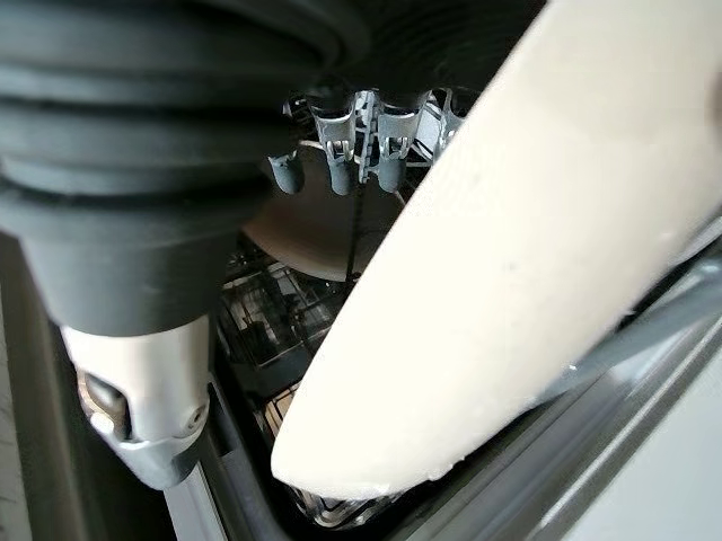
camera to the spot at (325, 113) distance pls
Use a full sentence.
Looking through the camera, the spot at (325, 113) is about 6.5 inches away.
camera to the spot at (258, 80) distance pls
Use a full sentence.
Looking through the camera, the spot at (258, 80) is about 2.0 inches away.
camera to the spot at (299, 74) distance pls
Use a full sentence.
Looking through the camera, the spot at (299, 74) is about 2.4 inches away.
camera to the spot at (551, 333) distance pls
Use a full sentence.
Looking through the camera, the spot at (551, 333) is about 2.7 inches away.
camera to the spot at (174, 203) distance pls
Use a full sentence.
Looking through the camera, the spot at (174, 203) is about 2.0 inches away.
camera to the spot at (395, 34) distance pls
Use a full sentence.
Looking through the camera, the spot at (395, 34) is about 2.7 inches away.
